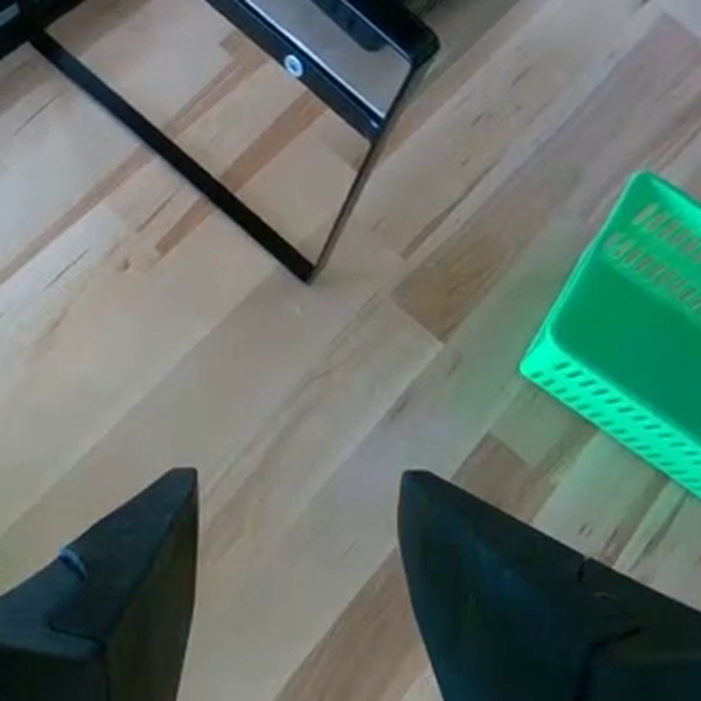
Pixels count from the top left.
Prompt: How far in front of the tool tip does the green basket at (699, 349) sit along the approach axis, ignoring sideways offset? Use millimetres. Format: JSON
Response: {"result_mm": 261}

